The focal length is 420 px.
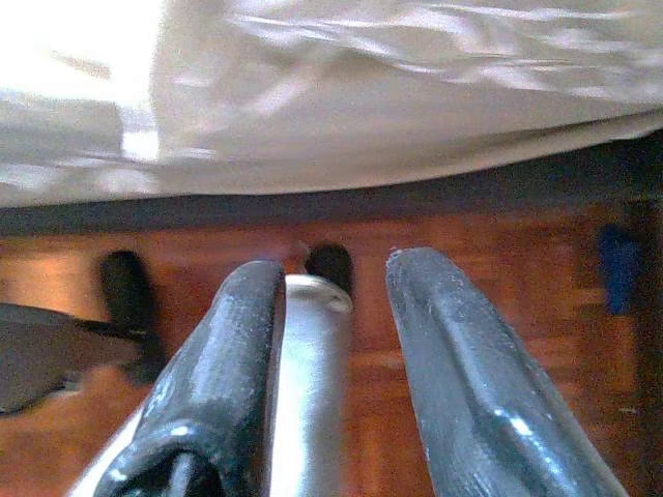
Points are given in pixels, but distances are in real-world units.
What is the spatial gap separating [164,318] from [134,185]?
1.221 ft

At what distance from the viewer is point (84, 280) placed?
649 mm

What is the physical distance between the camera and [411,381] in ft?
0.27

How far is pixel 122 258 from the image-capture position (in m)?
0.63

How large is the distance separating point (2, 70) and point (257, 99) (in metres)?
0.13

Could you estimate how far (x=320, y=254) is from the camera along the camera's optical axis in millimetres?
629

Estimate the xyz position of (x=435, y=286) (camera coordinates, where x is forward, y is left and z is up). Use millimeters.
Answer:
(74, -19, -7)

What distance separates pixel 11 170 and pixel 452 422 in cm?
36.0

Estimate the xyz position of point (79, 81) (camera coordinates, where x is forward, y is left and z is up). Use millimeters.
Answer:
(218, 132, 86)

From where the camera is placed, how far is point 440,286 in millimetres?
74

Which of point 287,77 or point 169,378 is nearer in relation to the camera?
point 169,378

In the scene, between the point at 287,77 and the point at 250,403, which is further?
the point at 287,77

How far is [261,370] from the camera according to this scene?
61 millimetres

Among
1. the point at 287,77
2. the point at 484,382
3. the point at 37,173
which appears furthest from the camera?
the point at 37,173

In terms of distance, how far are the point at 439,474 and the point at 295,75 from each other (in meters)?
0.18

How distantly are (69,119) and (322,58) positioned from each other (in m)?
0.15

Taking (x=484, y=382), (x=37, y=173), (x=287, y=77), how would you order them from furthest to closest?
(x=37, y=173) > (x=287, y=77) > (x=484, y=382)

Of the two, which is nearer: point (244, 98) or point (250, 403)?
point (250, 403)

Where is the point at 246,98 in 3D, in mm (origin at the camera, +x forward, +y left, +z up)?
(211, 43, 74)

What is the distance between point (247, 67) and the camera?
0.618 ft

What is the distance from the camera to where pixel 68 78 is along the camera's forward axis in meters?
0.22

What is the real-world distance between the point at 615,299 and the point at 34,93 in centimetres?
80.4

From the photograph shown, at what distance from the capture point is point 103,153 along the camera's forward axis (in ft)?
0.91
